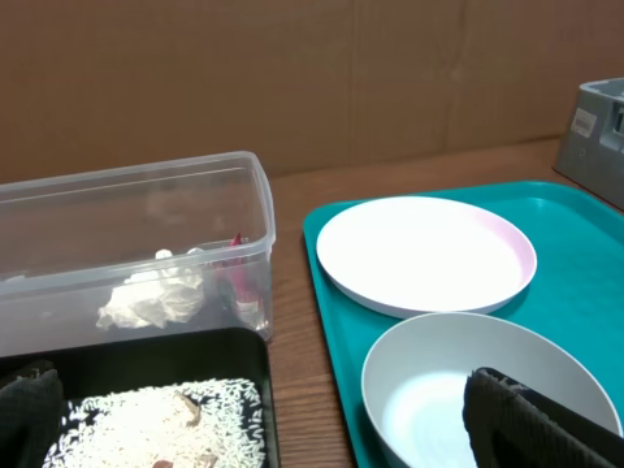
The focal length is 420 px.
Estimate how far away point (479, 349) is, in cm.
26.3
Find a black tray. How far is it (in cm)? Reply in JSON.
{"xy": [124, 365], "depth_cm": 28.8}
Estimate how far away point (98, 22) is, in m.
0.500
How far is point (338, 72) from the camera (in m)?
0.550
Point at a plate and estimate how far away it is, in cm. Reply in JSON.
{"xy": [421, 254], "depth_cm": 39.9}
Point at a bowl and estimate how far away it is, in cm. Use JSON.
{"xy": [424, 358], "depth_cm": 27.2}
